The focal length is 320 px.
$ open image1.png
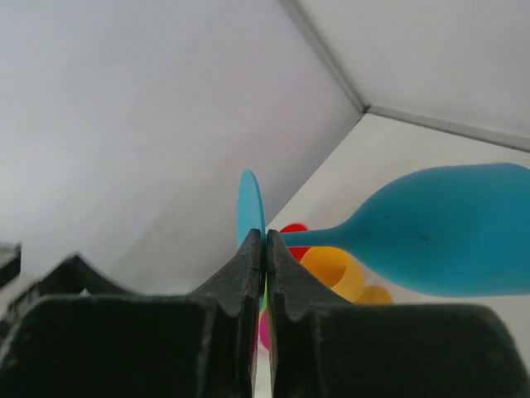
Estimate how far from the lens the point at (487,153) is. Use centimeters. around 58.6 cm
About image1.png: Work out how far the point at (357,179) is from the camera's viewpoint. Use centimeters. around 76.4 cm
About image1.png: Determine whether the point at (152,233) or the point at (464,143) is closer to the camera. the point at (464,143)
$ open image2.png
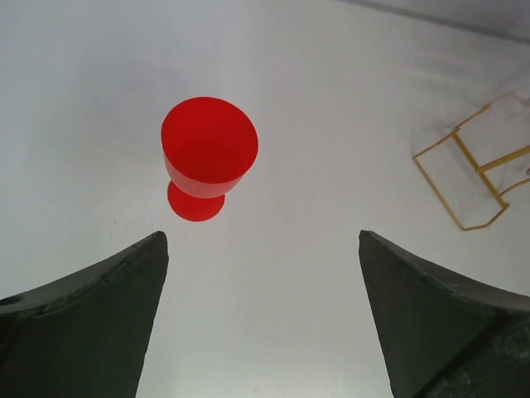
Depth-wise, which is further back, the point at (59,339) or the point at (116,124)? the point at (116,124)
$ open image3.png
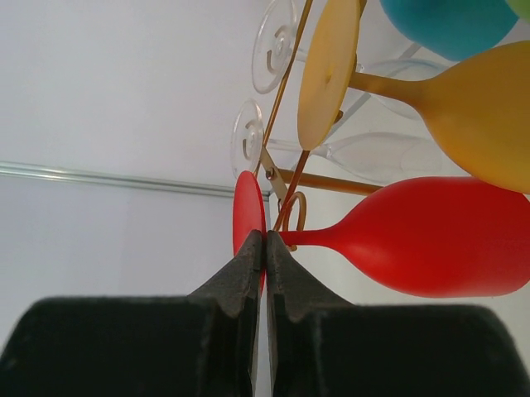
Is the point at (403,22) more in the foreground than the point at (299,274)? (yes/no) no
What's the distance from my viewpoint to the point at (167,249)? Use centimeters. around 96.7 cm
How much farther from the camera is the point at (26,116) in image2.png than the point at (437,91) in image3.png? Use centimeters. 23.8 cm
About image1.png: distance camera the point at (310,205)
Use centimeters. around 82.3 cm
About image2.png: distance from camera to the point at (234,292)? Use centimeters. around 41.1 cm
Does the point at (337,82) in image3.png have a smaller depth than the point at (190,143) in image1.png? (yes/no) yes
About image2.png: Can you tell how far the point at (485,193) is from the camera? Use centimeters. around 57.3 cm
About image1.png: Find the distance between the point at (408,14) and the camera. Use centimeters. around 50.9 cm
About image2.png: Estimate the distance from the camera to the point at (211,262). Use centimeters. around 41.3 cm
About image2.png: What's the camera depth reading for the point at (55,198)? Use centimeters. around 38.2 cm
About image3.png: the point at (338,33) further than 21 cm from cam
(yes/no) no
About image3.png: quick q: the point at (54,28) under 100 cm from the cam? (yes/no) yes
